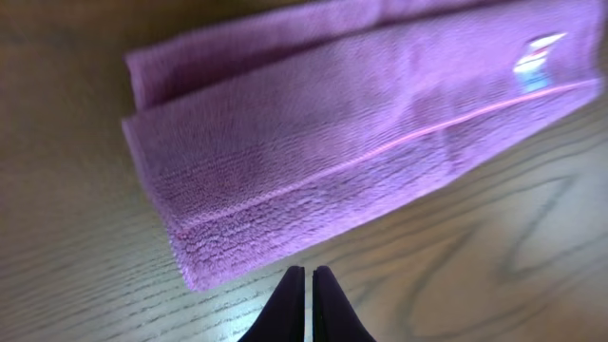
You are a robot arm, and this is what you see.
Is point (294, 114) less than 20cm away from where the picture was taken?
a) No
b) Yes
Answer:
b
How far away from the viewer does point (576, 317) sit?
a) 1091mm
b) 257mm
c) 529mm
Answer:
b
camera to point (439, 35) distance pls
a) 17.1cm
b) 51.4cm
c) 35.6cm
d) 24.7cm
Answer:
a
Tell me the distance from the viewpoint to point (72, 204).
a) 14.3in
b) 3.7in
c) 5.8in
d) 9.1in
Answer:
c
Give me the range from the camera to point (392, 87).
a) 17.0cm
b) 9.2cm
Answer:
a
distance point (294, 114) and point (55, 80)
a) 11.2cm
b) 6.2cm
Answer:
a
